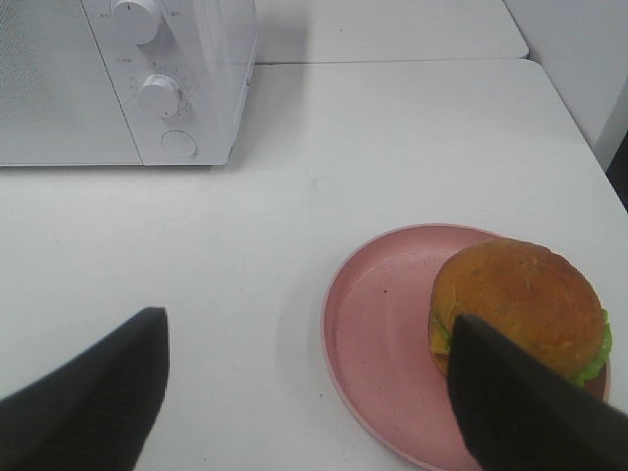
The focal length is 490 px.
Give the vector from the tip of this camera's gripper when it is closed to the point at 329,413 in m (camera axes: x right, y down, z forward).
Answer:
(0.005, 0.102, 0.239)

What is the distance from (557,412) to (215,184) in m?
0.47

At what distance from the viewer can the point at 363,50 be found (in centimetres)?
71.6

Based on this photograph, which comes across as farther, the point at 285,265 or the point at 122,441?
the point at 285,265

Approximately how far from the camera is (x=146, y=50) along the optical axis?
43.9 centimetres

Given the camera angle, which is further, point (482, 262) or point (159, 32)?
point (159, 32)

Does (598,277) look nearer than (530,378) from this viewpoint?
No

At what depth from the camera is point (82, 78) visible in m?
0.46

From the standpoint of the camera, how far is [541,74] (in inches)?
25.55

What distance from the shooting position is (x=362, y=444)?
33.9 centimetres

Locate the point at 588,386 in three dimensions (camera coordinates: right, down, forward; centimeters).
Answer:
(4.5, 2.8, 8.2)

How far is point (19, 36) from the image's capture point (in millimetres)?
434

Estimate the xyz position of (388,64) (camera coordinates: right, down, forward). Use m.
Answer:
(0.102, -0.213, 0.685)

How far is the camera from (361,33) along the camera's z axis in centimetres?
74.8

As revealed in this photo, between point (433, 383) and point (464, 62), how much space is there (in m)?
0.48

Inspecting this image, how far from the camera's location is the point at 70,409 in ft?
0.25

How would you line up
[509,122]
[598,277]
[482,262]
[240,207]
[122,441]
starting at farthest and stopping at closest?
[509,122], [240,207], [598,277], [482,262], [122,441]

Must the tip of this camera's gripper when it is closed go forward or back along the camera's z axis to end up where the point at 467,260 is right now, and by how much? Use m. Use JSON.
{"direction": "forward", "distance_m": 0.209}

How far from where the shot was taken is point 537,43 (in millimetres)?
684

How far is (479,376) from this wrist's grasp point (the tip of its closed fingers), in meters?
0.03

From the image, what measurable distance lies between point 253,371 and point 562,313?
0.22 metres

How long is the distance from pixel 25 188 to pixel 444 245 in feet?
1.47

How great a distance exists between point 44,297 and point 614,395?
0.46 metres

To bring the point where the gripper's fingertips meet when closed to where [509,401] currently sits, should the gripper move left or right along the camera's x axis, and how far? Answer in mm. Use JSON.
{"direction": "right", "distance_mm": 36}

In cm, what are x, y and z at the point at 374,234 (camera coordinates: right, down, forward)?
(5.7, 1.6, 47.1)

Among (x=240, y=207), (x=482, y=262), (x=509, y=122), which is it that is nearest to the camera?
(x=482, y=262)

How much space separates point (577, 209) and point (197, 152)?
1.267 feet
